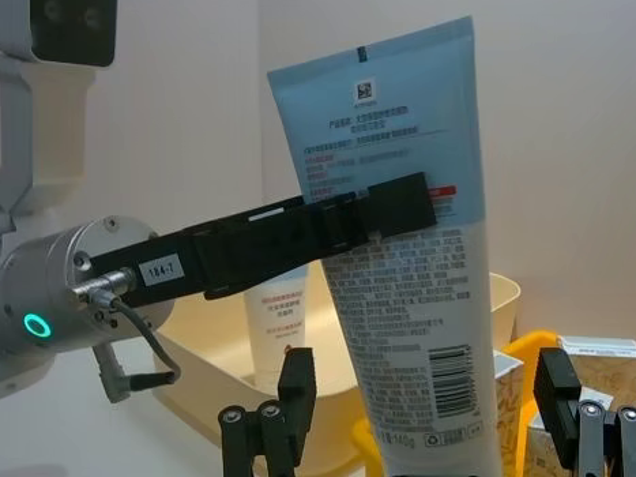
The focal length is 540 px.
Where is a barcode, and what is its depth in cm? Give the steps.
Pixel: (451, 364)
Opposite edges: (432, 384), (471, 379)
Size in the image = √((471 - 432)² + (384 - 379)²) = 39 px
Actual size ≈ 1.4 cm
Depth = focal length · actual size / size in the image = 540 · 1.4 / 39 = 19.4 cm
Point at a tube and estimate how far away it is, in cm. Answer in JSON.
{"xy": [379, 112], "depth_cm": 17.2}
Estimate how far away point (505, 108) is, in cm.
57.6
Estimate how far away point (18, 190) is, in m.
0.23
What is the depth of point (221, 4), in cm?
81.6
